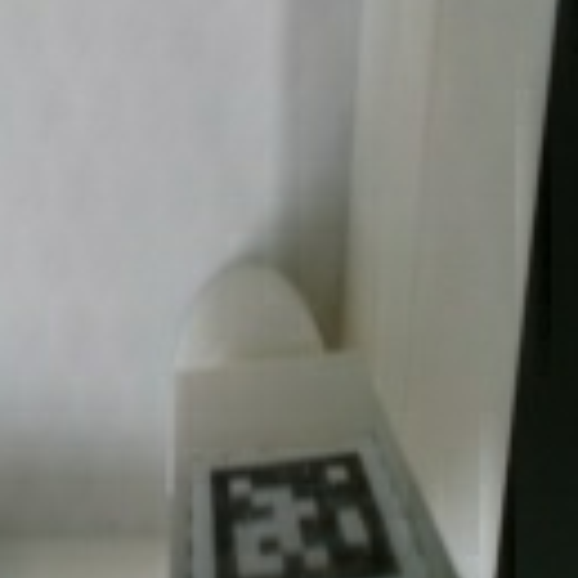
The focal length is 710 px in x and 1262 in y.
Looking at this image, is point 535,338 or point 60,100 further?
point 535,338

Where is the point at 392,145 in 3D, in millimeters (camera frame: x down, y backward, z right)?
(-14, -120, 17)

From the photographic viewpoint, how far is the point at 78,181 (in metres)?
0.136

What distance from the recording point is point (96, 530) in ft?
0.462

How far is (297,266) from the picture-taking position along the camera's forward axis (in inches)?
5.55

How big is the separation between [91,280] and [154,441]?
0.023 meters

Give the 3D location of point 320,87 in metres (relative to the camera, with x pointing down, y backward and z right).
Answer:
(-0.023, -0.141, 0.006)

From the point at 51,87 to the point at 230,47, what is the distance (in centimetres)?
3.4

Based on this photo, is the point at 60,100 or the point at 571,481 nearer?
the point at 60,100

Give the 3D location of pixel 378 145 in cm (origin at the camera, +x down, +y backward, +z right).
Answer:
(-1.4, -12.3, 1.6)

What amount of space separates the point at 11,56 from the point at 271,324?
0.056 meters

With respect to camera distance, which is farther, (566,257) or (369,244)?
(566,257)

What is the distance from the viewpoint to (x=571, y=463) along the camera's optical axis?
16.4cm

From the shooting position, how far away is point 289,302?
0.453 feet

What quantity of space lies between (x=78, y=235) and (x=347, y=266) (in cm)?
5.3

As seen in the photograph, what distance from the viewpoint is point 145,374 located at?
5.67 inches

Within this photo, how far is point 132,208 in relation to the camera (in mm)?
139

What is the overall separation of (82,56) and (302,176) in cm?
4.4

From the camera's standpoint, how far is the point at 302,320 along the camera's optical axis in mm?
134

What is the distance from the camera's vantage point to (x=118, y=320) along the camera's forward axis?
141 millimetres

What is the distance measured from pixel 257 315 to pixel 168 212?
2.1 cm
